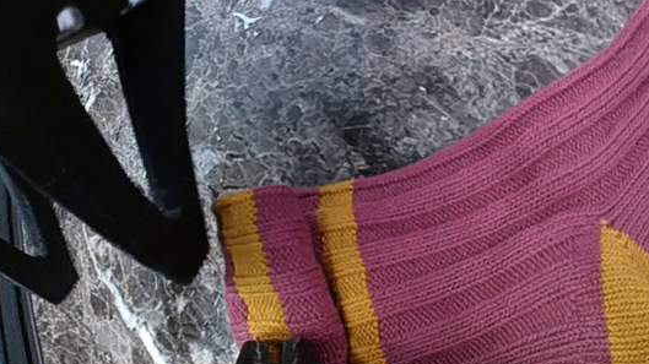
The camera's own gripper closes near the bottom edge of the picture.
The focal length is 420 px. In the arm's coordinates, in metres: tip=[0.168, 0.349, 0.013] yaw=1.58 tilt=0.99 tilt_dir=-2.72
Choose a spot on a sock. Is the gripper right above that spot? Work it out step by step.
Sock: at (480, 292)
Going straight down, the gripper lands at: (276, 359)
Gap right in the picture ≈ 0.048 m
Gap up in the picture ≈ 0.013 m
Picture right, in the arm's axes = (cos(yaw), sin(yaw)) = (cos(1.58), sin(1.58)) = (-0.009, 1.000)
Picture up, in the arm's axes = (-sin(yaw), cos(yaw)) = (-1.000, -0.009)
Move = gap right · picture right + gap up · picture up = 0.048 · (-0.009, 1.000) + 0.013 · (-1.000, -0.009) = (-0.013, 0.048) m
New position = tip + move = (0.168, 0.349) + (-0.013, 0.048) = (0.155, 0.397) m
Distance to move = √((-0.013)² + 0.048²) = 0.050 m
Lined up (within 0.02 m)? 0.050 ≥ 0.02, so no
